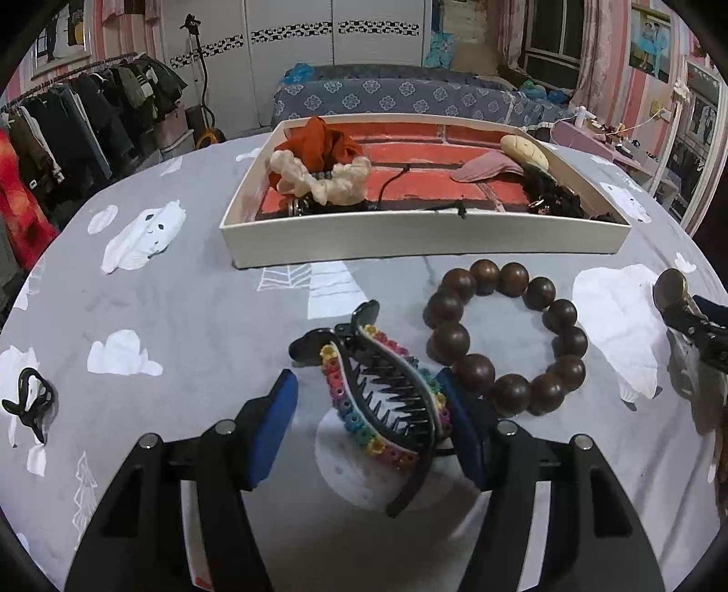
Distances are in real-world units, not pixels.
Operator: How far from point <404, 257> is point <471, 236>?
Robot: approximately 4.6 cm
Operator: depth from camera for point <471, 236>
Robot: approximately 16.5 cm
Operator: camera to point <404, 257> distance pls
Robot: approximately 17.6 cm
